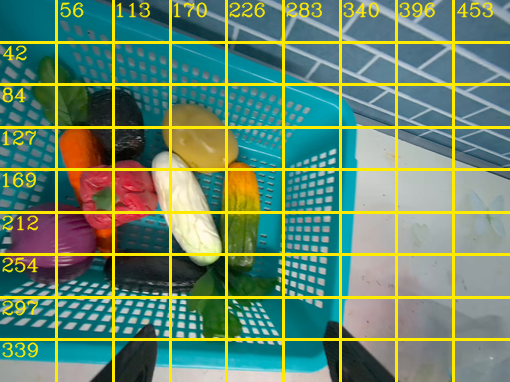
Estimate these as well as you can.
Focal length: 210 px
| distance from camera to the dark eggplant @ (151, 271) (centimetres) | 22 |
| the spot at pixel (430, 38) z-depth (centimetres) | 29 |
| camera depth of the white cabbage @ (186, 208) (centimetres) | 23 |
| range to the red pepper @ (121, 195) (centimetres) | 19 |
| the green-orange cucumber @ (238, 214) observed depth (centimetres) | 25 |
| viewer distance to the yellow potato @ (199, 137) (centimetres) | 24 |
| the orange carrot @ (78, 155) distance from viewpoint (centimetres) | 22 |
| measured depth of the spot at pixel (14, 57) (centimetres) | 19 |
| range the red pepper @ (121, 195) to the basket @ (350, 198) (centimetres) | 23 |
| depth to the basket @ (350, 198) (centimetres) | 23 |
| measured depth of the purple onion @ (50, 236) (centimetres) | 18 |
